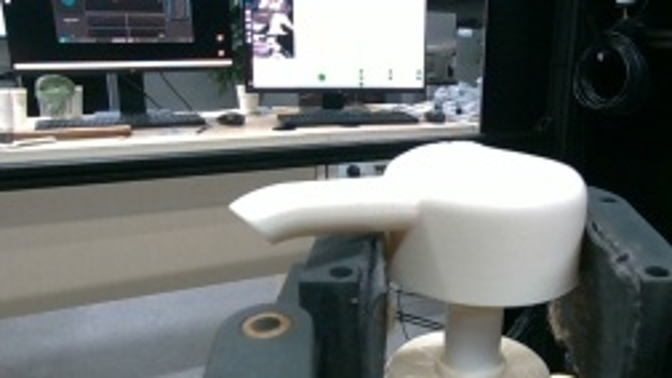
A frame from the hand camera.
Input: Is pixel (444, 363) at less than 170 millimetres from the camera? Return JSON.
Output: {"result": true}
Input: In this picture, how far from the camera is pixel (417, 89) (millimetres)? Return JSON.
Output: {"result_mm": 2032}
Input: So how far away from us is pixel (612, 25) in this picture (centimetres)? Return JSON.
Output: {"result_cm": 111.2}
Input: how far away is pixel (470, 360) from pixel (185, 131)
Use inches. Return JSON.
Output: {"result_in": 67.6}
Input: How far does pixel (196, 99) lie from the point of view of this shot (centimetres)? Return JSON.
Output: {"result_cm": 234.1}
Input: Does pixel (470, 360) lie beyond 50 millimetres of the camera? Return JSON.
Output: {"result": true}
